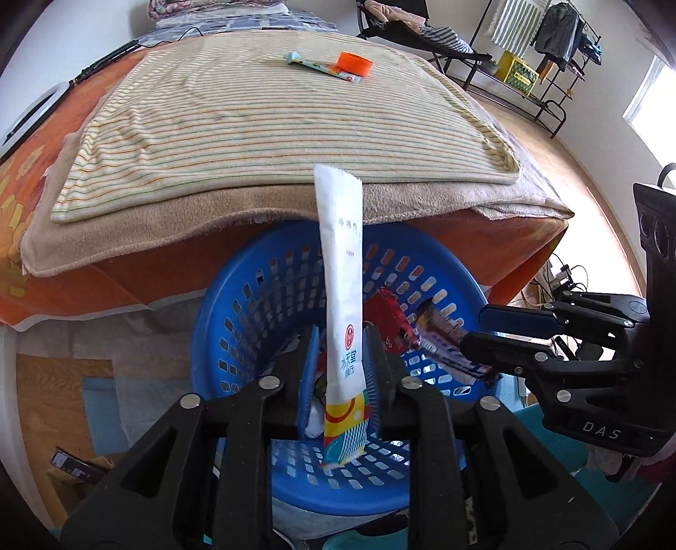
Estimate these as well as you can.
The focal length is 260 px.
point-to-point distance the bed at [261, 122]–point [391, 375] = 20.6 cm
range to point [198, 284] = 25.3 cm
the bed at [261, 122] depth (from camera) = 18.7 cm
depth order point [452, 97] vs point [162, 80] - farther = Point [452, 97]
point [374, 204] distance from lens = 17.4 cm
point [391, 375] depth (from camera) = 8.3 cm
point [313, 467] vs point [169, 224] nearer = Point [169, 224]
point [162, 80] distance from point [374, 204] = 31.2 cm
